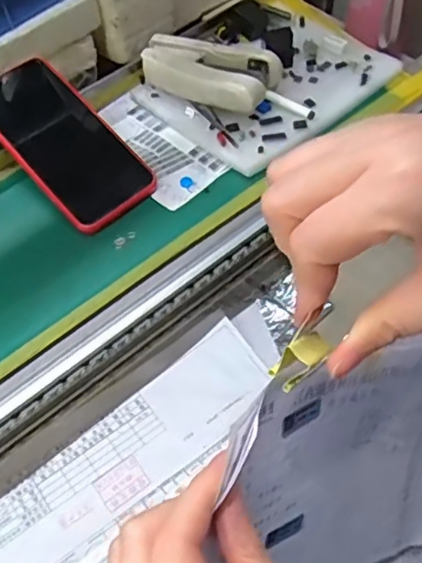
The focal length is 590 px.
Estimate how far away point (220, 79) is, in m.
0.480
